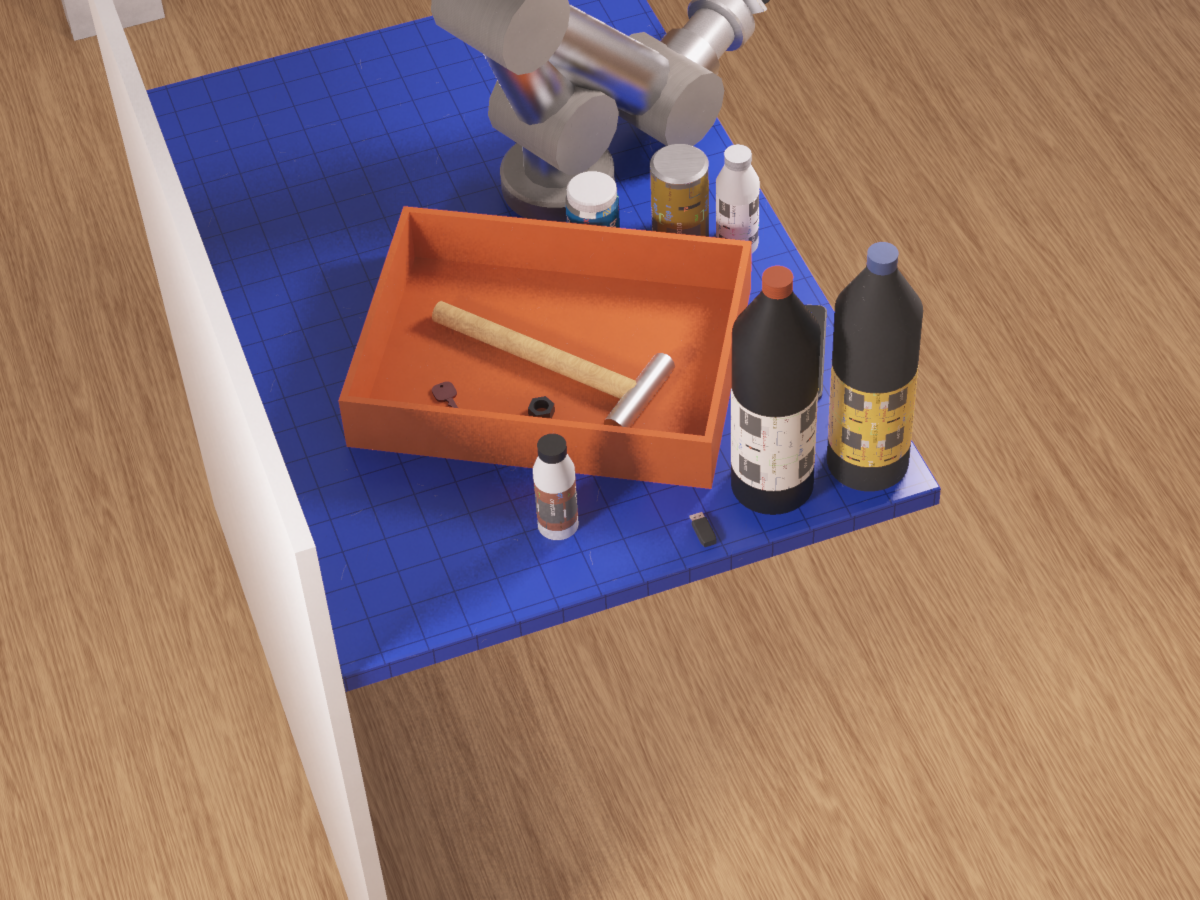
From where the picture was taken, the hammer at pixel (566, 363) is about 8.7 ft away.
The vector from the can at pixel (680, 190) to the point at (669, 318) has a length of 0.5 ft.
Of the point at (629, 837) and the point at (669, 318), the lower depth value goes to the point at (669, 318).
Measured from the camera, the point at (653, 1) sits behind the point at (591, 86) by 5.3 ft.
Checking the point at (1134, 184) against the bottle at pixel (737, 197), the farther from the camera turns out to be the point at (1134, 184).
